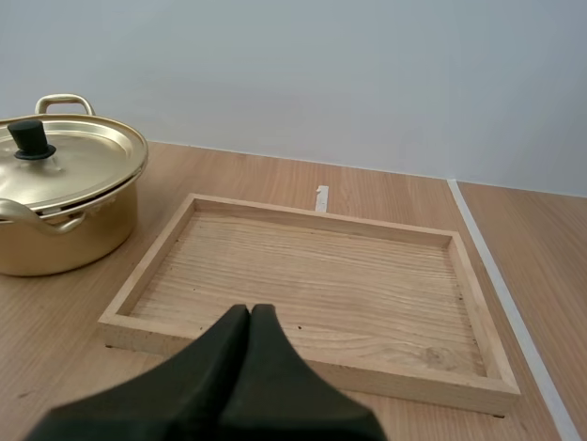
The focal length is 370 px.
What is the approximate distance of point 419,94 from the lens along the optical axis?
417mm

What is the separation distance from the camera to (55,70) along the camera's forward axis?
0.456 metres

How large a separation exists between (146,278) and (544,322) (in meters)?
0.313

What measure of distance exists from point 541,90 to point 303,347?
0.383 m

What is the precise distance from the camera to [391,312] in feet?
0.897

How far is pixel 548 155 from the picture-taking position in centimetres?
43.8

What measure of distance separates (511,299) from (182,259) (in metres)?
0.279

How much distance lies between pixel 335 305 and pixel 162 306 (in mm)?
127

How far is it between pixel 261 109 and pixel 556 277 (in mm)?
361

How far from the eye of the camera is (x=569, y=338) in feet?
0.908

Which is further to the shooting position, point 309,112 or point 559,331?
point 309,112

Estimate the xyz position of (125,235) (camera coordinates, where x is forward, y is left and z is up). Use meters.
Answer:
(0.319, 0.148, -0.013)

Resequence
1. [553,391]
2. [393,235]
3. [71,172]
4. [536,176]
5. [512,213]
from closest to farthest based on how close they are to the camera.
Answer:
[553,391] < [71,172] < [393,235] < [512,213] < [536,176]

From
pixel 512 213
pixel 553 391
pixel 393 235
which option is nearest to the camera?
pixel 553 391

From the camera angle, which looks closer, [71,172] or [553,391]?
[553,391]

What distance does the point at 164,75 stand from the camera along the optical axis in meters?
0.443

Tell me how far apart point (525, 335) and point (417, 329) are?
0.292 ft

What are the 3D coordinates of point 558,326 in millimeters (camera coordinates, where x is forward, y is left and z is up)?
(285, -210, -84)

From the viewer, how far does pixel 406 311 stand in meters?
0.276

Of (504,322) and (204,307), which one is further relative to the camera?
(504,322)

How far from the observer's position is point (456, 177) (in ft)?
1.544

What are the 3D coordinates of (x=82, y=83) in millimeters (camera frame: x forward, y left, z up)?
(461, 270, 175)

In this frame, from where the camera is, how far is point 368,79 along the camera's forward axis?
1.361 ft
